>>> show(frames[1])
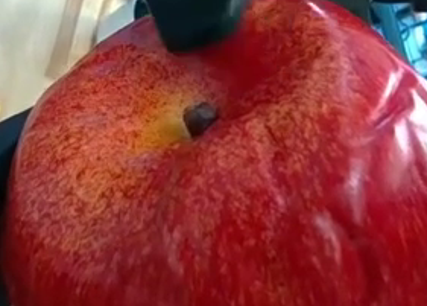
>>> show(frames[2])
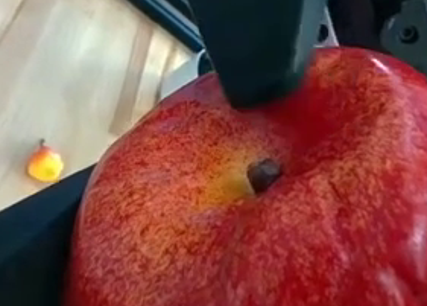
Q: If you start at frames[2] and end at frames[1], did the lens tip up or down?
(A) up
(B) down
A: B
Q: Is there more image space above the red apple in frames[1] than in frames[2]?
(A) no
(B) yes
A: A
